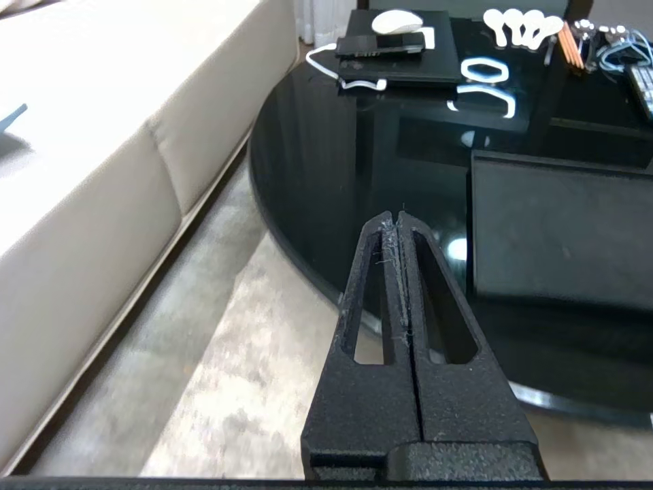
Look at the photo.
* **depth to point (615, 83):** 80.1 centimeters
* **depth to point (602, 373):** 38.7 centimeters
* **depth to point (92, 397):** 88.1 centimeters
